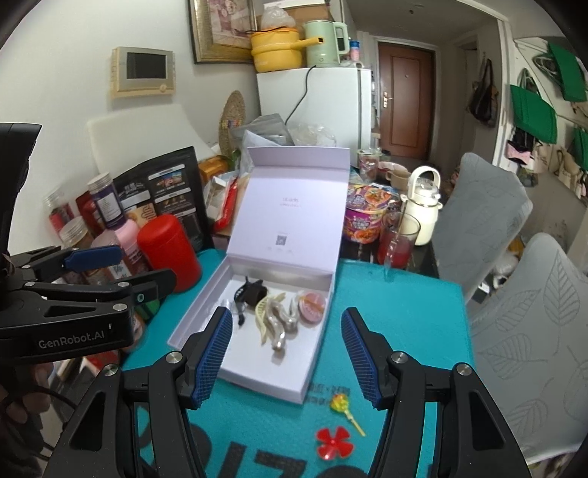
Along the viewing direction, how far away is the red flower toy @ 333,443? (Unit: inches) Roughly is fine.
About 8 inches.
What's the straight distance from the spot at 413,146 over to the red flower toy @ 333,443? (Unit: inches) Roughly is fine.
About 161 inches.
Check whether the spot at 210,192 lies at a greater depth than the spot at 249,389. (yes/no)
Yes.
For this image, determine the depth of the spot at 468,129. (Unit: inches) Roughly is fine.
About 75 inches.
